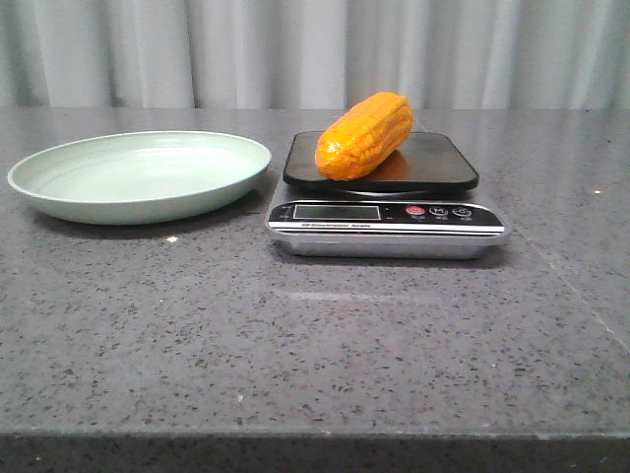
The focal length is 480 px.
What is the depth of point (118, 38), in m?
0.791
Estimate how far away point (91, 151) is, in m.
0.455
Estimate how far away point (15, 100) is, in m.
0.785
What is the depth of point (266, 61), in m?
0.773
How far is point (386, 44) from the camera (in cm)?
78.5
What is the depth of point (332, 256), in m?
0.293
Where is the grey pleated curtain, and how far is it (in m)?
(56, 55), 0.734 m
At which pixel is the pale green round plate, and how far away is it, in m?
(81, 180), 0.425 m
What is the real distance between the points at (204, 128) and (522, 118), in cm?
54.7
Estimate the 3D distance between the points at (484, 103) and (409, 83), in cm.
12.5
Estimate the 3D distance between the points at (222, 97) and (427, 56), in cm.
34.0
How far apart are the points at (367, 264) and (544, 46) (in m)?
0.693
